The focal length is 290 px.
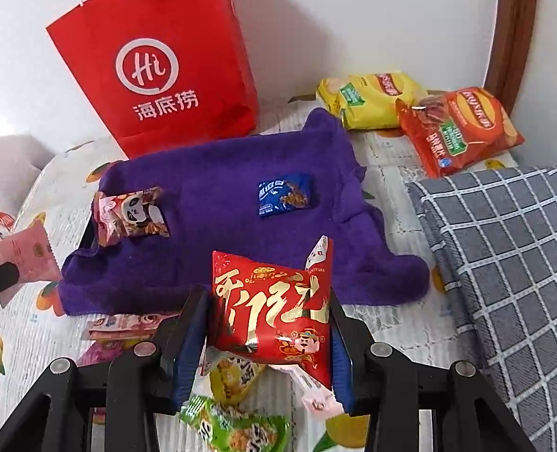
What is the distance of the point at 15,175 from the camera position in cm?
44.2

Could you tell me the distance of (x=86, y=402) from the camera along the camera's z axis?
0.058 metres

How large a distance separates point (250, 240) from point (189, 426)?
19.3 cm

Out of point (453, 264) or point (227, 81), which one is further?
point (227, 81)

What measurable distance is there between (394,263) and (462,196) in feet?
0.395

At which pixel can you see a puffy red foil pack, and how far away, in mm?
(273,309), 92 mm

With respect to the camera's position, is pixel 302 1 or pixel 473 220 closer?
pixel 473 220

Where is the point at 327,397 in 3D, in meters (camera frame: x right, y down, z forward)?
(0.038, 0.129, 0.190)

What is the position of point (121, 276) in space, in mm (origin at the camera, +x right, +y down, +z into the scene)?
(-177, 59, 294)

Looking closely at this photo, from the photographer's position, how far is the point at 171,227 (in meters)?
0.322

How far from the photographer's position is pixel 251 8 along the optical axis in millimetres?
344

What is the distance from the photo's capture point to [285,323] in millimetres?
88

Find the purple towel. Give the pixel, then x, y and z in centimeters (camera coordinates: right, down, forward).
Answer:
(220, 229), at (-6.4, 0.4, 31.5)

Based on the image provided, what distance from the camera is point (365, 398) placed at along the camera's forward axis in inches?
2.50

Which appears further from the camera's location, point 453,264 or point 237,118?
point 237,118

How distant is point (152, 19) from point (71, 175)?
35.3 cm

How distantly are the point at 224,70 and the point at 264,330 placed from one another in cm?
32.6

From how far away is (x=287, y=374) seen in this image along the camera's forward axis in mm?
220

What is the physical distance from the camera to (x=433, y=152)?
0.304 meters
